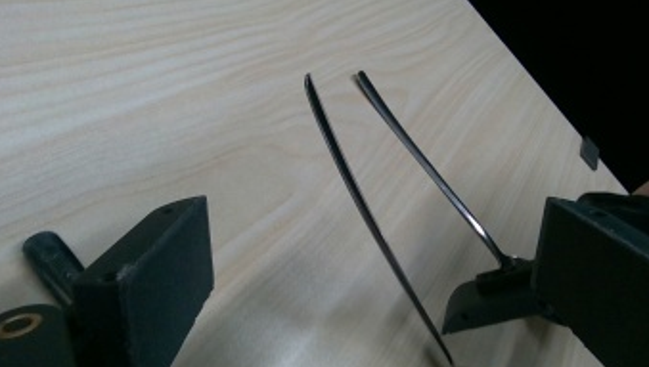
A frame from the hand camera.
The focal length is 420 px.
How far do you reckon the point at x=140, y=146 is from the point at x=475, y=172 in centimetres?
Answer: 20.1 cm
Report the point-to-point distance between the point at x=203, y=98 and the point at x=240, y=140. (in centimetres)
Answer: 2.3 cm
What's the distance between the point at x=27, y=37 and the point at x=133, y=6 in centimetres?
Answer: 4.6 cm
